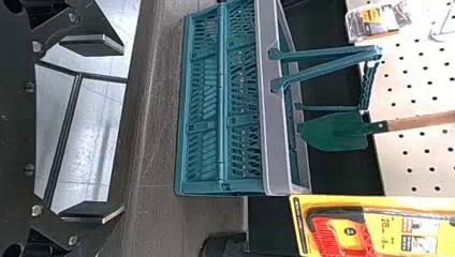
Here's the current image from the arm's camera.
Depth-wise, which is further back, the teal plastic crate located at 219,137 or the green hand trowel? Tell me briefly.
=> The farther one is the green hand trowel.
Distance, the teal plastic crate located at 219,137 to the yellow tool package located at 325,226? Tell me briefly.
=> Best guess: 18.8 centimetres.
